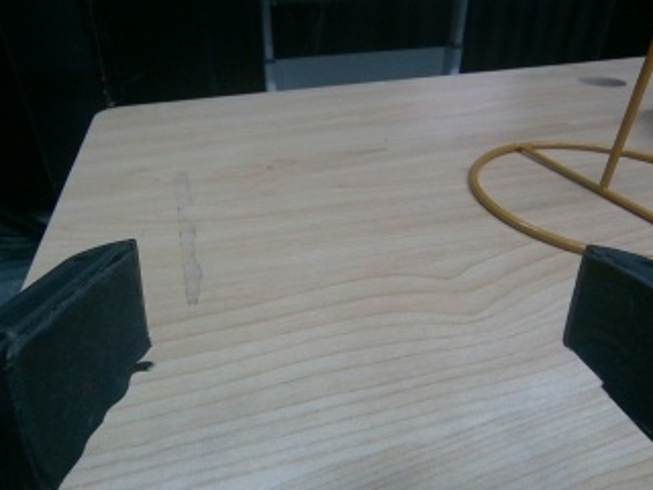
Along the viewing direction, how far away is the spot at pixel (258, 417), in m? 0.151 m
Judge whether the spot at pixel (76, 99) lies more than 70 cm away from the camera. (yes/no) yes
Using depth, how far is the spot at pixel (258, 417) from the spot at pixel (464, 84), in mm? 469 mm
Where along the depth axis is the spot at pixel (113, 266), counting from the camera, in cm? 7.7 cm
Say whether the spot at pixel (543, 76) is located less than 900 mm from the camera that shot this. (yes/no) yes
